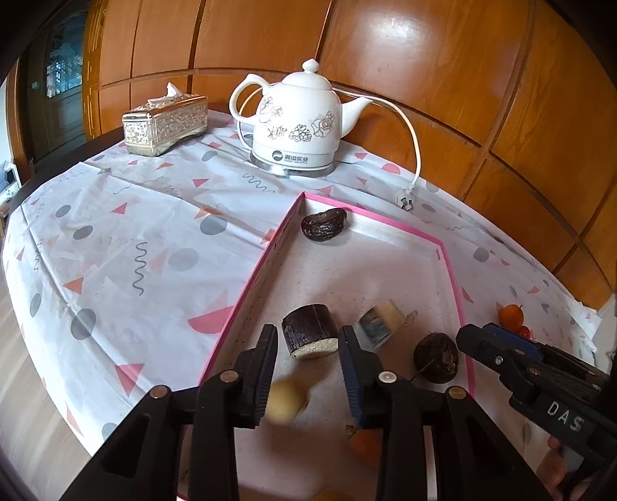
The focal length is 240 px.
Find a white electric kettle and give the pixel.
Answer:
(297, 123)

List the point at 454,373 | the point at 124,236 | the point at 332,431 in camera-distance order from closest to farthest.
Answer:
the point at 332,431
the point at 454,373
the point at 124,236

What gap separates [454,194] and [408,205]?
17.4cm

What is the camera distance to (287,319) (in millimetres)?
154

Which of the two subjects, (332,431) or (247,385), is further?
(332,431)

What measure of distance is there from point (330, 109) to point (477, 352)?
35.1cm

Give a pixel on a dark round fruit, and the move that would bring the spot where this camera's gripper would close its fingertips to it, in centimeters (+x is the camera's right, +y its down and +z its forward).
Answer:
[437,357], offset (10.2, 3.5, 2.5)

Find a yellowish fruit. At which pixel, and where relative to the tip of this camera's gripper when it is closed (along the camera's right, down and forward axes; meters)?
[285,399], offset (-0.013, 0.049, 0.004)

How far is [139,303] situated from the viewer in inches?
6.36

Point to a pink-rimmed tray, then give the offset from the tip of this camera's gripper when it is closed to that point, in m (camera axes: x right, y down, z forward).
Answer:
(255, 278), offset (-0.038, -0.028, 0.045)

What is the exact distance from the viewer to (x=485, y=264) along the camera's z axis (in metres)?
0.315

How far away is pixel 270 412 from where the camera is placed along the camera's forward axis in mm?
130

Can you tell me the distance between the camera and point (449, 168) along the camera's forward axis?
1.301ft

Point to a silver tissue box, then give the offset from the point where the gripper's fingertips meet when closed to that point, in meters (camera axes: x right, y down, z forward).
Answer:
[166, 123], offset (-0.265, -0.309, 0.198)

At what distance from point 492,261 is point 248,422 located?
420 mm

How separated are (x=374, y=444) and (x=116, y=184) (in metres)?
0.451

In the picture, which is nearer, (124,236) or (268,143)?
(124,236)

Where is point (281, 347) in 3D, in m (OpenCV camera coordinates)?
(-0.018, 0.057, 0.164)

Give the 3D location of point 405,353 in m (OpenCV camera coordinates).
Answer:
(0.084, 0.072, 0.179)

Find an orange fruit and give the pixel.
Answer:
[511, 314]

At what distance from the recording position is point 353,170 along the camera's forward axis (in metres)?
0.423

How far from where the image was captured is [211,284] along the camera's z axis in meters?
0.193

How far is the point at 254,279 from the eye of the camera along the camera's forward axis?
176mm
